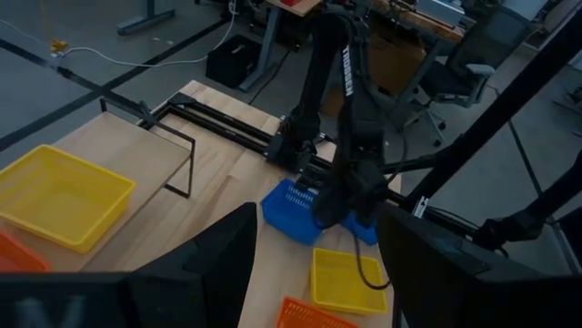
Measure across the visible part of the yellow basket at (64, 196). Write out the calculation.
Physical span ≈ 12.1 cm
Edges: (43, 236), (77, 157)
Apparent span = √((77 − 43)² + (236 − 157)²) = 86 px
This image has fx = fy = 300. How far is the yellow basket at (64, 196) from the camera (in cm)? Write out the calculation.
Depth = focal length × physical span ÷ apparent span = 300 × 12.1 ÷ 86 = 42.2 cm
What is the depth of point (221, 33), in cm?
311.5
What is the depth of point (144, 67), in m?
2.375
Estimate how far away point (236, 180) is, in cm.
75.6
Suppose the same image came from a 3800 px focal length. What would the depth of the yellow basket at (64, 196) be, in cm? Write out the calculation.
Depth = focal length × physical span ÷ apparent span = 3800 × 12.1 ÷ 86 = 534.7 cm
